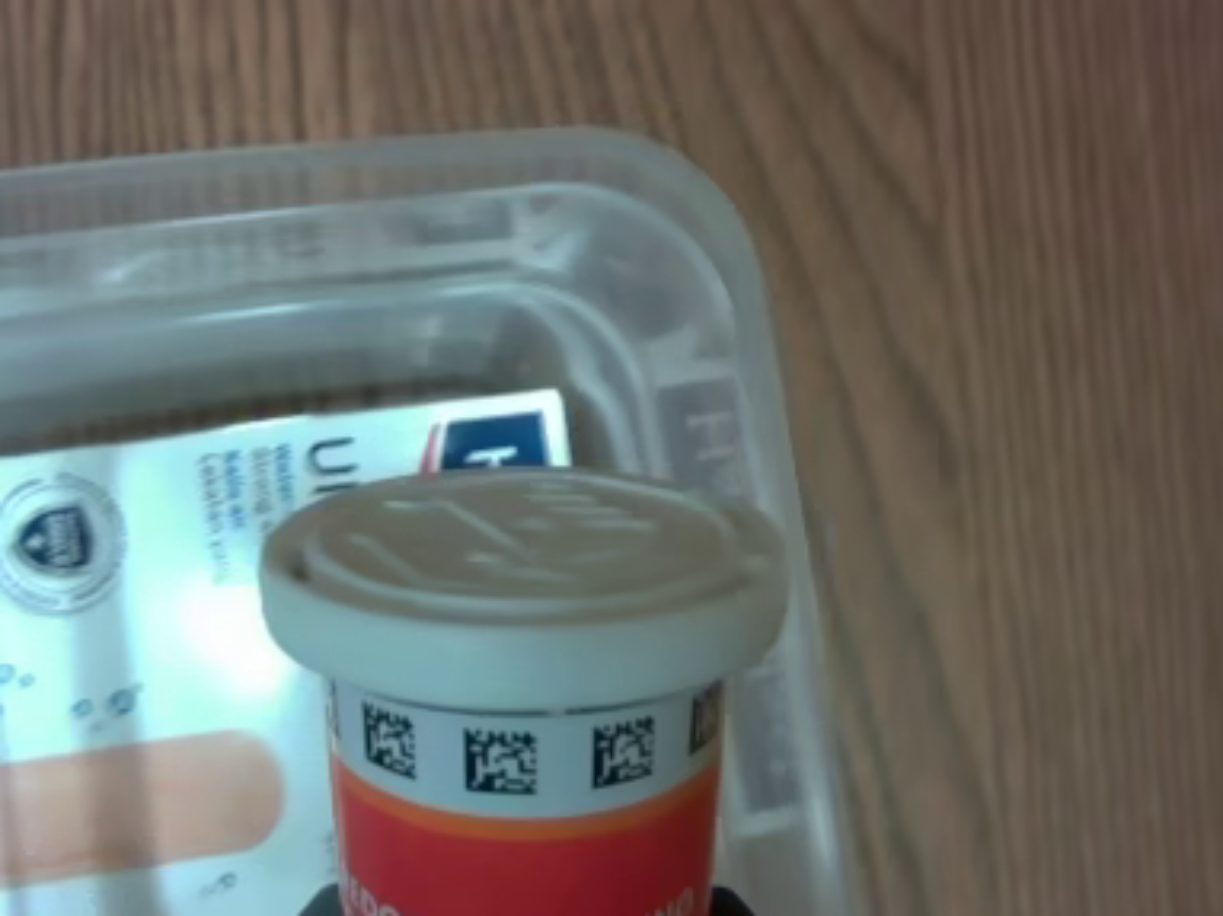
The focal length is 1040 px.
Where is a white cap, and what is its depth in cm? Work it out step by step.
Pixel: (518, 588)
Edge pixels: (263, 590), (783, 590)
Size in the image = 783 - 263 = 520 px
Actual size ≈ 3.6 cm
Distance = focal length · actual size / size in the image = 1040 · 3.6 / 520 = 7.2 cm
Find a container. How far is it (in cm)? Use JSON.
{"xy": [269, 304], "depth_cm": 20.3}
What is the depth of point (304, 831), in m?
0.166
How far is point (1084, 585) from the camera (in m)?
0.232
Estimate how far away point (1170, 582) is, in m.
0.236
